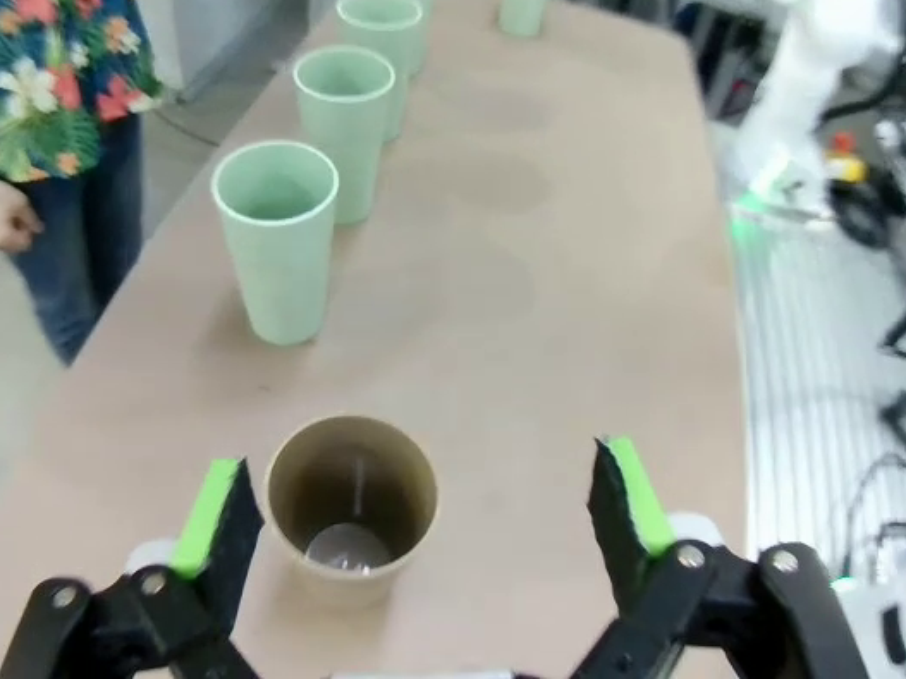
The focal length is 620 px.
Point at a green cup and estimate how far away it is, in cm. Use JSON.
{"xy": [349, 141], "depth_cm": 53.5}
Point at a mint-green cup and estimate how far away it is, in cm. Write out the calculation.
Location: (274, 188)
Opposite edges: (226, 243), (330, 243)
Size in pixels = 330 − 226 = 104 px
True size ≈ 7.6 cm
Distance = focal length × true size / size in pixels = 620 × 7.6 / 104 = 45.3 cm
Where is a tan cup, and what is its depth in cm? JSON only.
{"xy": [349, 485], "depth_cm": 38.0}
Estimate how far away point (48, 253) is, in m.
0.881
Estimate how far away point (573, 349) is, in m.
0.548
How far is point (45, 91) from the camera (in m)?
0.641
